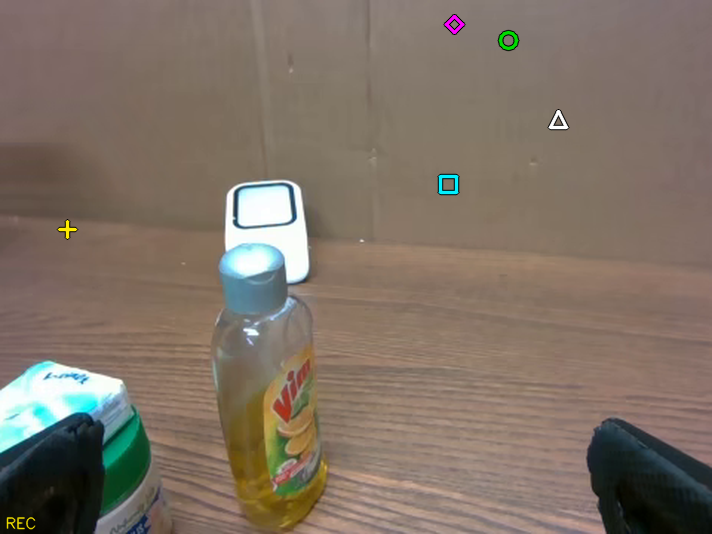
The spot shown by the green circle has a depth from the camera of 51 centimeters.
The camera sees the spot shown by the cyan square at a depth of 60 centimeters.
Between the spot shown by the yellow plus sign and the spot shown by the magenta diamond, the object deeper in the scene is the spot shown by the yellow plus sign.
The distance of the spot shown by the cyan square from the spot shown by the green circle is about 17 centimeters.
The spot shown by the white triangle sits 53 centimeters from the camera.
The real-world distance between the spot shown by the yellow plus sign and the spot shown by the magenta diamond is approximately 63 centimeters.
